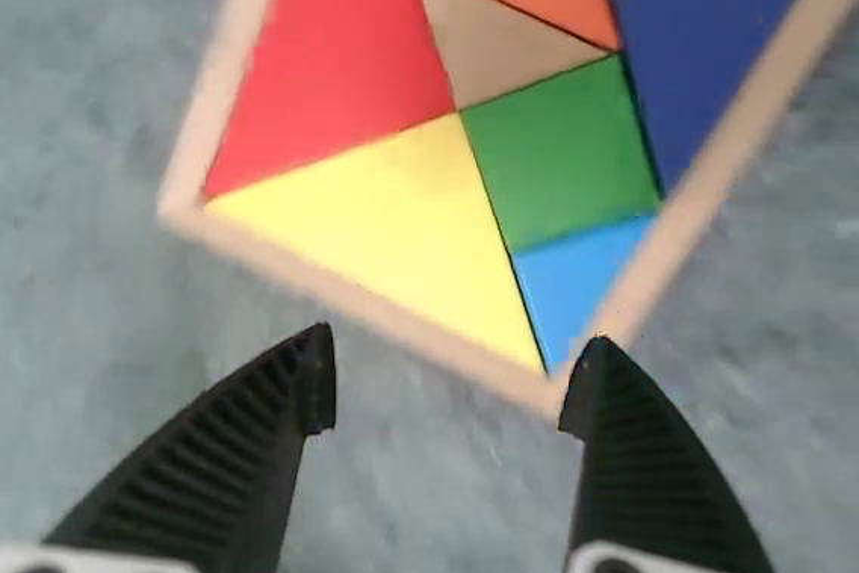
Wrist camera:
- How much is the distance from the dark blue triangle at x=685, y=23 to the light blue triangle at x=578, y=278 (inches)?
- About 2.6 in.
- Grasp planning: width of the green square (inches)?
- About 1.5 in.
- How far is the yellow triangle at x=390, y=226 from the brown triangle at x=496, y=44 (inches)?
- About 2.2 in.
- Roughly how far is the green square at x=557, y=157 from the square wooden tray at x=238, y=61 in the actual scene (inches)?
- About 3.5 in.
